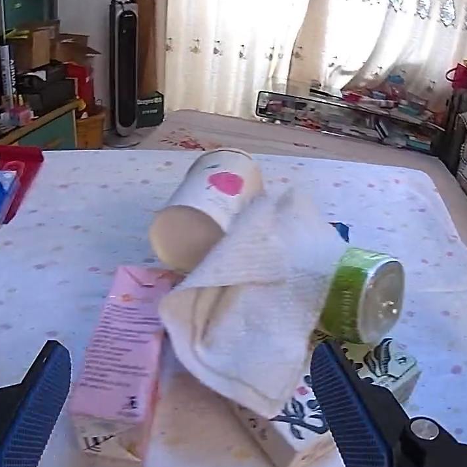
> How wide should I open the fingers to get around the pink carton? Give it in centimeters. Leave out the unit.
4
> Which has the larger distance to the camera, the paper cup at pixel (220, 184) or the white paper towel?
paper cup
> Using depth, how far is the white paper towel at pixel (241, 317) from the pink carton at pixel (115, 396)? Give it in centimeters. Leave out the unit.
8
